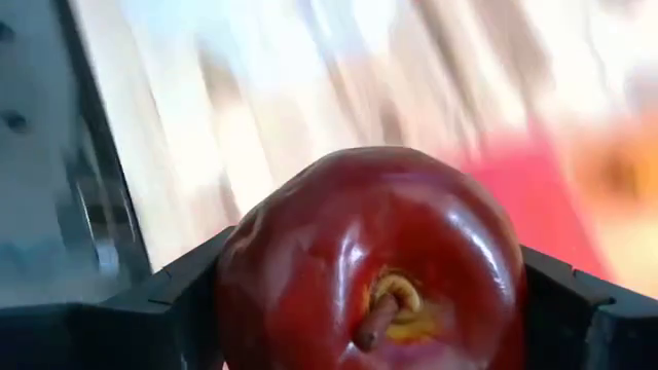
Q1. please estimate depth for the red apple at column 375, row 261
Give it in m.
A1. 0.064

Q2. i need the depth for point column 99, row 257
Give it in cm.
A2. 31.1

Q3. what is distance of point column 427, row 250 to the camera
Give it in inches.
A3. 2.6

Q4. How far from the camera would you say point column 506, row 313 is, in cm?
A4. 6.7

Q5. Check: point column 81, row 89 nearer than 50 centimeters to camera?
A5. Yep.

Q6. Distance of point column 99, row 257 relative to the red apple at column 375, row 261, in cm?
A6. 34.1

